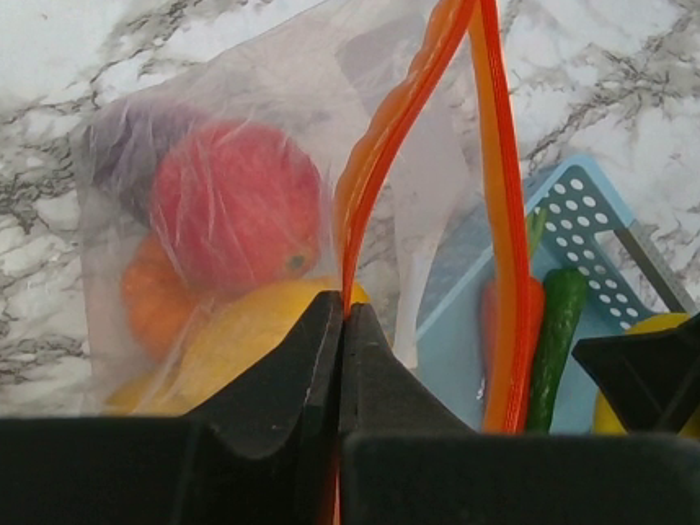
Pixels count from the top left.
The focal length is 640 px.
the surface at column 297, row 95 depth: 40.2 cm.
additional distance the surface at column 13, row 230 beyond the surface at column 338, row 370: 23.9 cm.
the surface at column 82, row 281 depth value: 35.5 cm.
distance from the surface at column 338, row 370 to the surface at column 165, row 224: 20.1 cm.
